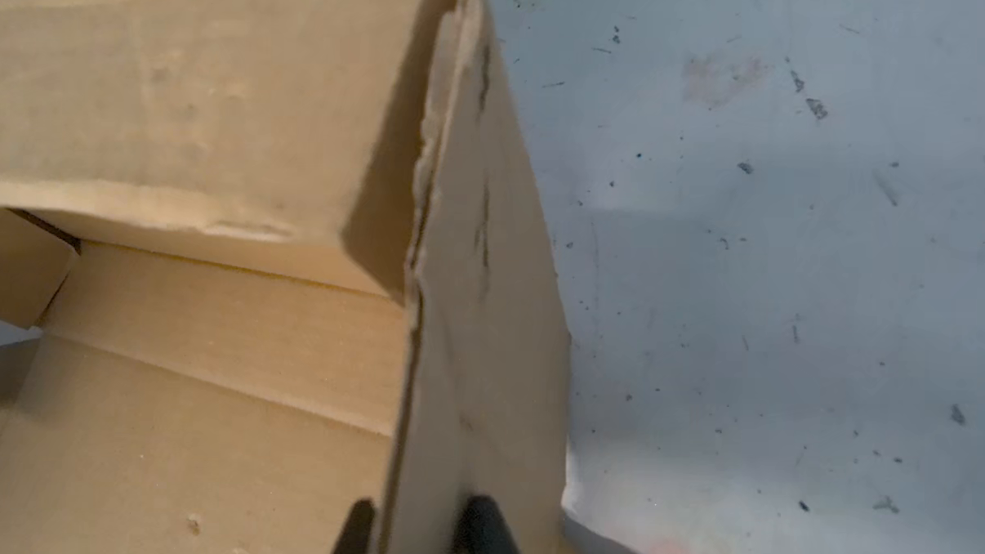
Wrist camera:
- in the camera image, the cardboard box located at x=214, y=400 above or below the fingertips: above
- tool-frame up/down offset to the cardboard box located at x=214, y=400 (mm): 95 down
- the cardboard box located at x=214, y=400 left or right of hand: left
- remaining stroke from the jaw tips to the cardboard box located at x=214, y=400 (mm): 124
